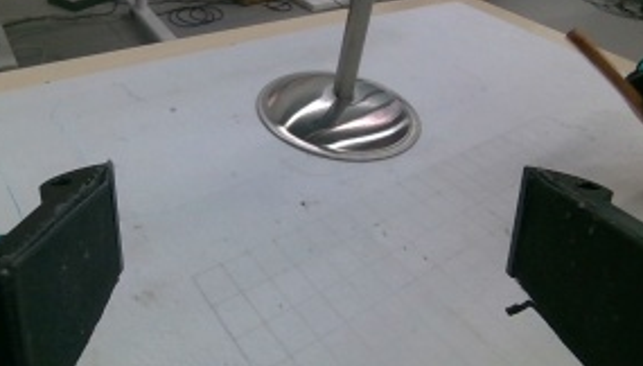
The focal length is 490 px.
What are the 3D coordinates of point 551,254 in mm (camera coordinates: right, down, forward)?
(40, 12, 92)

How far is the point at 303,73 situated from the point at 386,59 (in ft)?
0.379

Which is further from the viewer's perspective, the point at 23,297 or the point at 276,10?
the point at 276,10

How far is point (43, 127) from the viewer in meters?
0.370

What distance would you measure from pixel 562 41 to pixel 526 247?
0.685m

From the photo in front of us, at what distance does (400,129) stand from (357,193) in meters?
0.099

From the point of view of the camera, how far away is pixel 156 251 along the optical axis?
0.296 metres

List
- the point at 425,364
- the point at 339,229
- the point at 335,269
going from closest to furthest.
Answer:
the point at 425,364 < the point at 335,269 < the point at 339,229

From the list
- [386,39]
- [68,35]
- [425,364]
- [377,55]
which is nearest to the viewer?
[425,364]

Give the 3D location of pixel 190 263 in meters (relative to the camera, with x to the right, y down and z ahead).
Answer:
(-0.081, 0.049, 0.295)

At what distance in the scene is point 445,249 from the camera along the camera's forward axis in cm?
34.0

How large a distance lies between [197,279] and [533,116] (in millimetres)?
379

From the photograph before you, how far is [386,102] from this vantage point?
47.2 centimetres

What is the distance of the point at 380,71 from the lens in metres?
0.536

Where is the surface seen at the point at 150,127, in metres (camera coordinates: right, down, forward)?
(-0.143, -0.046, 0.393)

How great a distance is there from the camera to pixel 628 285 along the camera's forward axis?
0.075 metres

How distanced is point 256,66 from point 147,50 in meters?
0.116

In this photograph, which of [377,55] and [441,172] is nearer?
[441,172]

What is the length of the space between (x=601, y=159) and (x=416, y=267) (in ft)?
0.809

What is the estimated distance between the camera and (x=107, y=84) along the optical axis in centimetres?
43.3

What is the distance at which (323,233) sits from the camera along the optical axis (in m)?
0.333

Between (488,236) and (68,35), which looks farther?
(68,35)

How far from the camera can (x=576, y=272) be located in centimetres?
8.6
